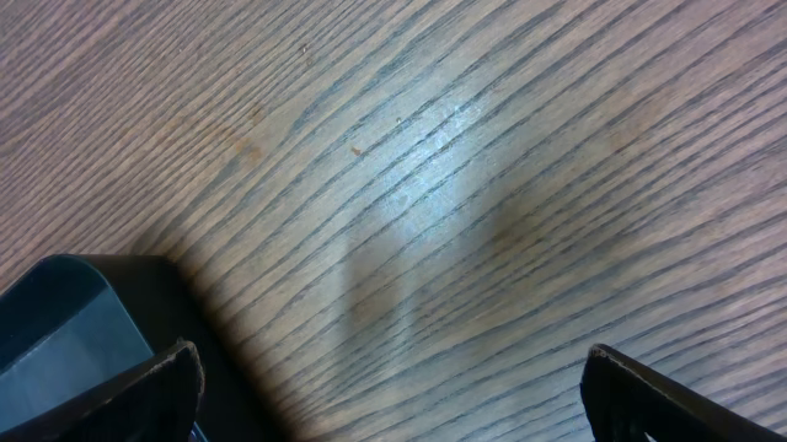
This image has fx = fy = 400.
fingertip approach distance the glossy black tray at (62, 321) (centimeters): 9
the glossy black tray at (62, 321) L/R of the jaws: left
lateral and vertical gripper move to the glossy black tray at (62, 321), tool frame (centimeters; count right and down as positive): [-17, 6]
